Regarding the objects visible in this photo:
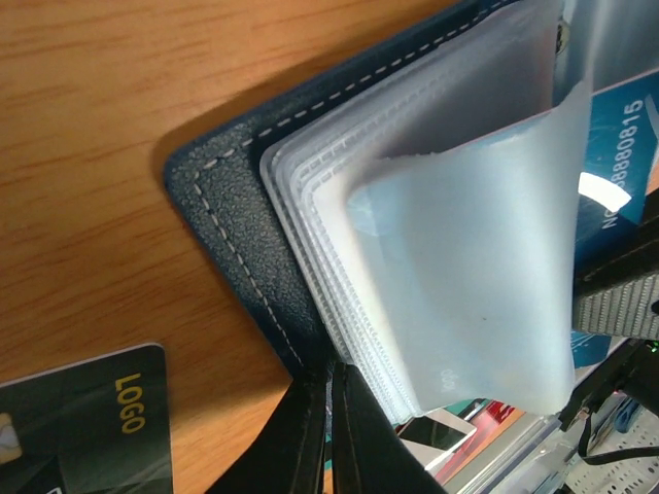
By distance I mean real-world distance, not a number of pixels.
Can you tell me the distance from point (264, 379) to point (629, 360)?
420mm

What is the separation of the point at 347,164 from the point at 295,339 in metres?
0.040

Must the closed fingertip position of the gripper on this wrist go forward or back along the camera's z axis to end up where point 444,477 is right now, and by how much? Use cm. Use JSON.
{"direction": "forward", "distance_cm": 14.5}

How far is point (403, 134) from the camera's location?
6.5 centimetres

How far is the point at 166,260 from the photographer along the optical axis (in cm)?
6.2

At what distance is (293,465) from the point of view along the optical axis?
5.7cm

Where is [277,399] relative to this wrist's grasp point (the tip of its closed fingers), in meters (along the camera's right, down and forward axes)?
(-0.013, 0.004, 0.003)

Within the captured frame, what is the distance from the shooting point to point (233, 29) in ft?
0.166

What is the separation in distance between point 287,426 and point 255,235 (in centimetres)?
3.1

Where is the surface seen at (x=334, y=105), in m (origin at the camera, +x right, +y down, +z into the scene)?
(0.001, -0.021, 0.062)

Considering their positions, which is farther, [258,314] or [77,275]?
[258,314]

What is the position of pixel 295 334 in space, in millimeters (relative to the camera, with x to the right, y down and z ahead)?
(-6, 19, 83)

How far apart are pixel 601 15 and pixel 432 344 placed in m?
0.074

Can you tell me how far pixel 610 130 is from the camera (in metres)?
0.070

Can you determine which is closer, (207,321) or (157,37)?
(157,37)

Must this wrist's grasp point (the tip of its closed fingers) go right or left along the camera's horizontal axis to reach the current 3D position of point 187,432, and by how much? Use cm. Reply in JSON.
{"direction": "left", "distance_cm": 3.0}

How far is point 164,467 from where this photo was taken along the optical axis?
8.6cm

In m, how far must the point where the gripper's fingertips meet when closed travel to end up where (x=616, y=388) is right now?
0.421

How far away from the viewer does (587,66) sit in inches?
3.03

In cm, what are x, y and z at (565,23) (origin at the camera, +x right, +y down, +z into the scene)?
(4.5, -4.1, 7.4)

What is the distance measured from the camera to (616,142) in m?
0.072

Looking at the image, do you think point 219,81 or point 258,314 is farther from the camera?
point 258,314

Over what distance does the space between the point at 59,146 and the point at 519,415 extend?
12.38 inches

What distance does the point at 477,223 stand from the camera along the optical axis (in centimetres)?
6.9
